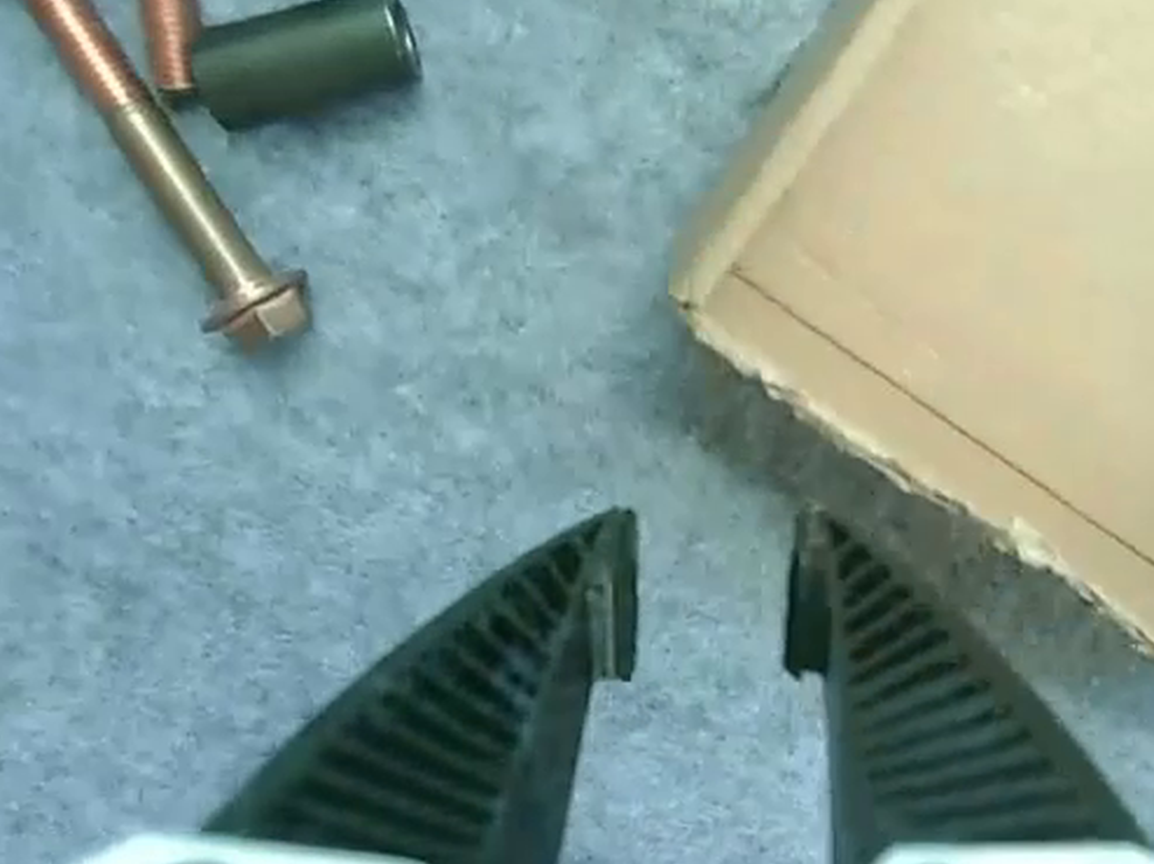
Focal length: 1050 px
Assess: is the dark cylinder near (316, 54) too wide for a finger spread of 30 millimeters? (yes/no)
no
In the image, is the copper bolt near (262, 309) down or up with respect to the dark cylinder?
down
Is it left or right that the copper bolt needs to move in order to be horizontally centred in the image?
right
